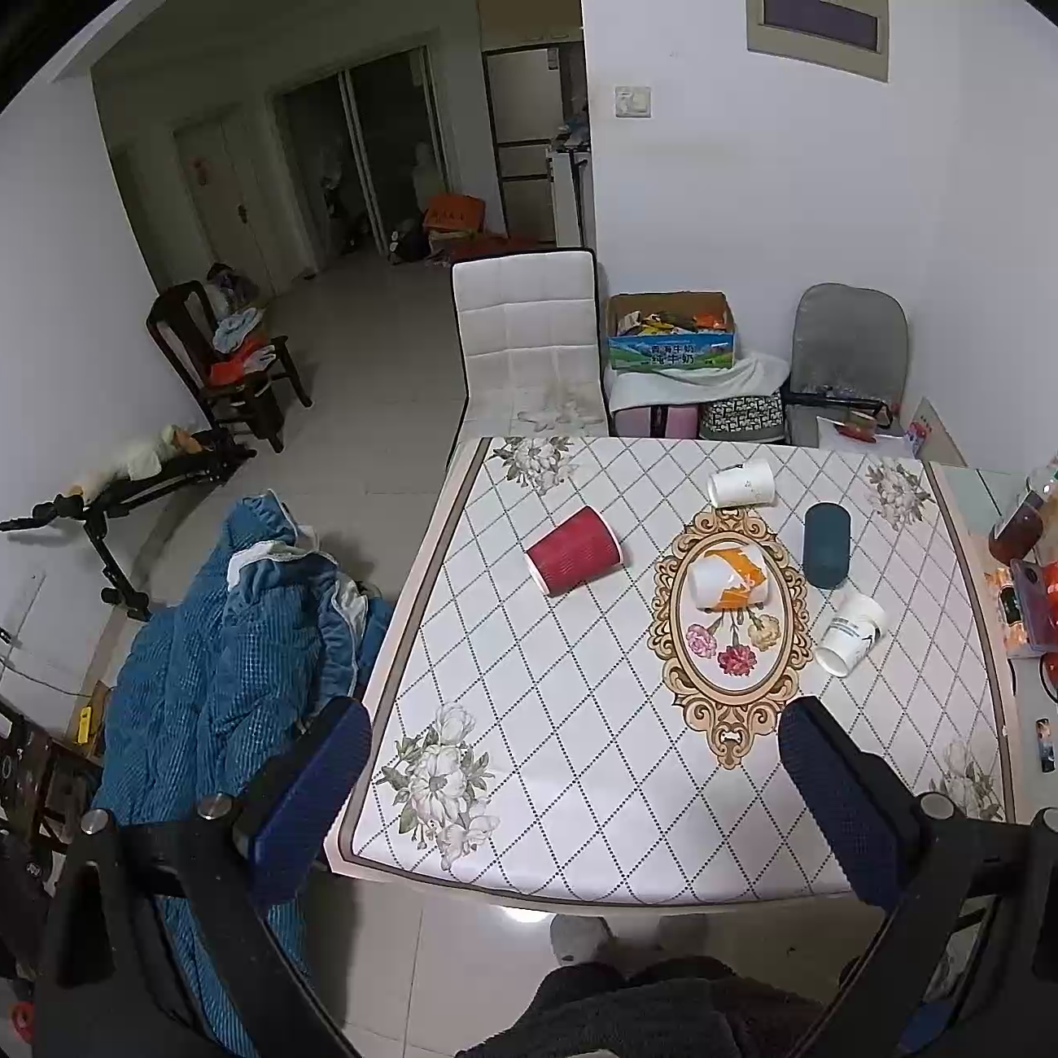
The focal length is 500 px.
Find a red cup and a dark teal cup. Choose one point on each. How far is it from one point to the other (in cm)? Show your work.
Red cup: at (574, 550), depth ≈ 63.1 cm
Dark teal cup: at (827, 544), depth ≈ 62.0 cm
Offset in the image plane ≈ 34.5 cm
Depth offset = 63.1 - 62.0 = 1.1 cm
Total distance = √(offset in the image plane² + depth offset²) = √(34.5² + 1.1²) = 34.5 cm
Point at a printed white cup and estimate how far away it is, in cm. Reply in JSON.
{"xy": [851, 633], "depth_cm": 53.5}
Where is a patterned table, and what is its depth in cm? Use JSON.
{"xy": [569, 733], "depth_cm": 55.4}
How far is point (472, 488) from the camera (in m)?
0.807
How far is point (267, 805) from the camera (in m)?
0.068
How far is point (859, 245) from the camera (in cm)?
107.3
